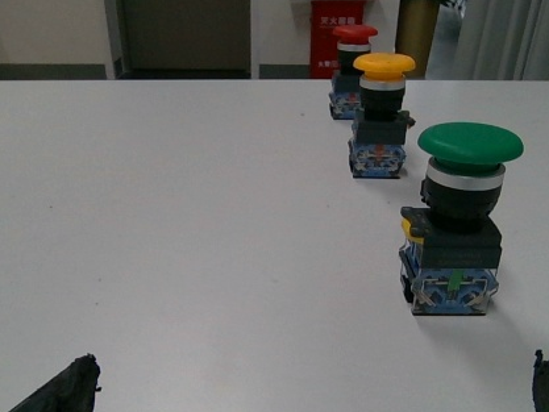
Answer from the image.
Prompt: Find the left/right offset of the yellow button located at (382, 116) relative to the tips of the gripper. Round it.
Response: 0.07 m to the right.

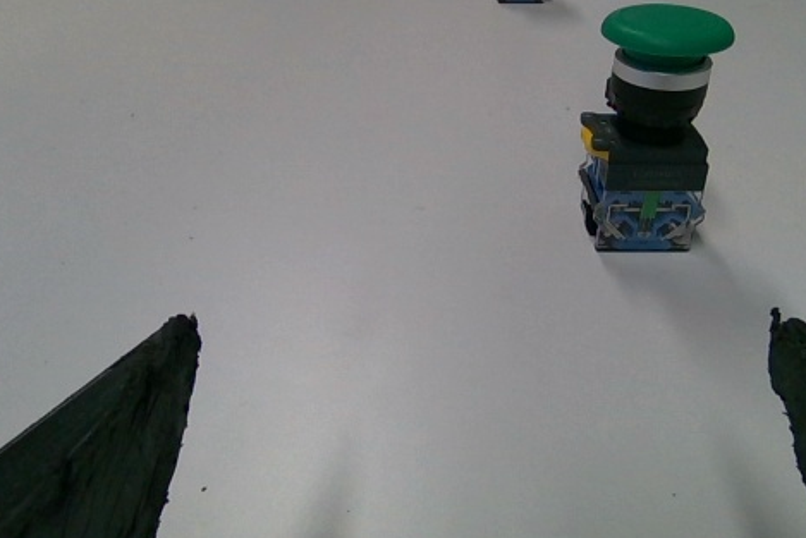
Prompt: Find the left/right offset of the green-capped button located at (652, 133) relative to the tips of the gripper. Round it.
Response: 0.07 m to the right.

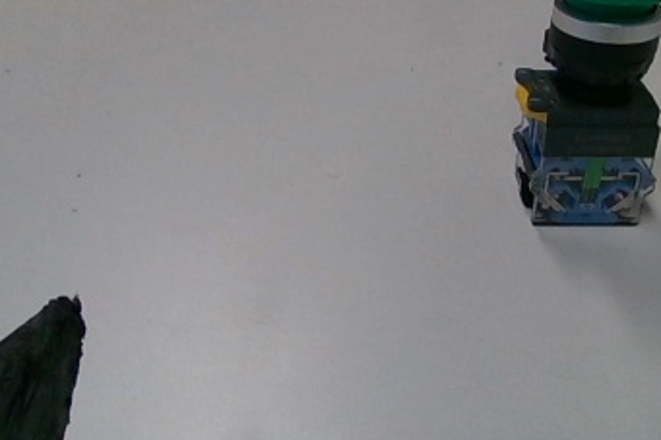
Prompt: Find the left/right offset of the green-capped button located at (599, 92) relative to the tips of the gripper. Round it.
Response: 0.07 m to the right.

